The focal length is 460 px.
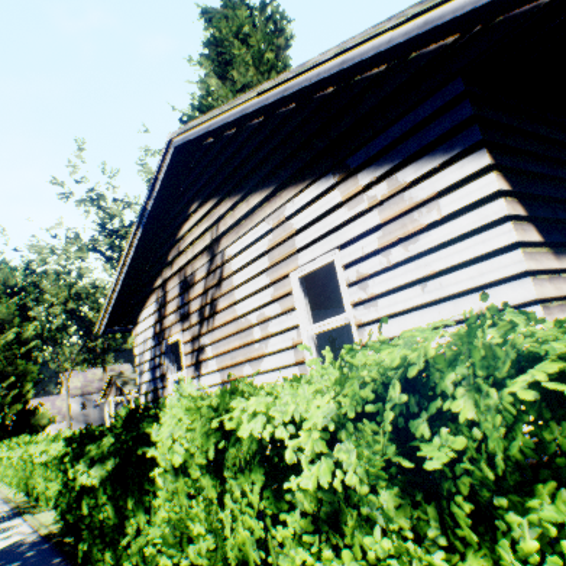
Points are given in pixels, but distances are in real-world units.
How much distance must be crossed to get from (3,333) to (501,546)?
42748 millimetres

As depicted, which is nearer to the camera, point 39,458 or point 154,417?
point 154,417

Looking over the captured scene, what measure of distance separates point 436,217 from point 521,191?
29.6 inches

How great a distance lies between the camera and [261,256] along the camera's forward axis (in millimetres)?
6817

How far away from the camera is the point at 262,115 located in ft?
21.4

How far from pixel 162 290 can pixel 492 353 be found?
8956mm

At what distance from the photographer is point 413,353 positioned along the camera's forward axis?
6.93ft

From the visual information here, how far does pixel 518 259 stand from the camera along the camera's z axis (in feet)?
11.7

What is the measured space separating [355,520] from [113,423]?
15.5ft

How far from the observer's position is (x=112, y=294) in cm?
1152

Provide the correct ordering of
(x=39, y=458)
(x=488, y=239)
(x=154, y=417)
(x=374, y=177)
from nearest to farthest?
(x=488, y=239) → (x=374, y=177) → (x=154, y=417) → (x=39, y=458)

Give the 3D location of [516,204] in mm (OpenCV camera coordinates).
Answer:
(1952, -665, 3735)

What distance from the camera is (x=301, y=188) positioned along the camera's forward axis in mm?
5920

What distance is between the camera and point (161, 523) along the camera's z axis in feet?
17.8

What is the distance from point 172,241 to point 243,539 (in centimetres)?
696

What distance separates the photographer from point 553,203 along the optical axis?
4.13 m

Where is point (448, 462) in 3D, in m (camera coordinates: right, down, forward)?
(0.99, 1.05, 2.84)

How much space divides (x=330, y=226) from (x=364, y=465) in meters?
3.24

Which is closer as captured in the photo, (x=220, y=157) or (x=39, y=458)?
(x=220, y=157)

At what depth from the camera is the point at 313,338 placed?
6121mm

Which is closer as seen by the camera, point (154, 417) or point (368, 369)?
point (368, 369)

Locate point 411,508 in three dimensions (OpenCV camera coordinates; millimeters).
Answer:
(651, 1117, 2425)

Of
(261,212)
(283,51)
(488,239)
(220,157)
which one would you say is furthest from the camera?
(283,51)
